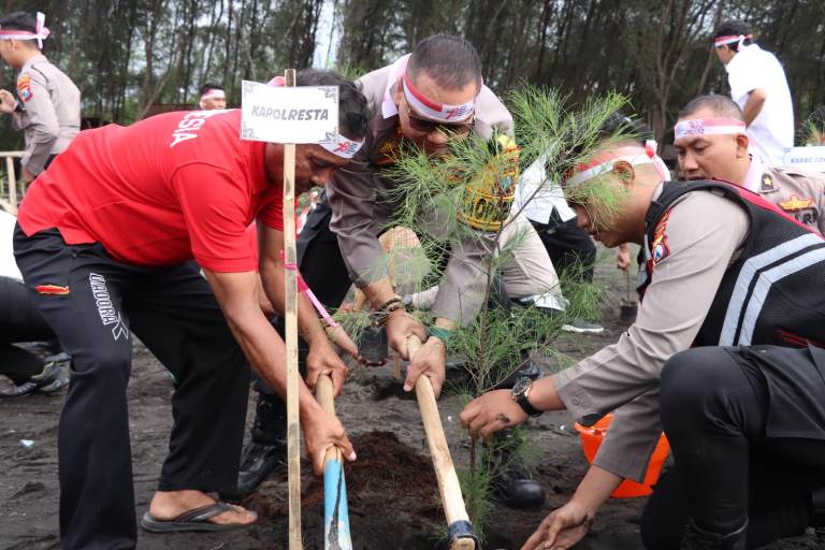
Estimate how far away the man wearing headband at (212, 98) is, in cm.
815.6
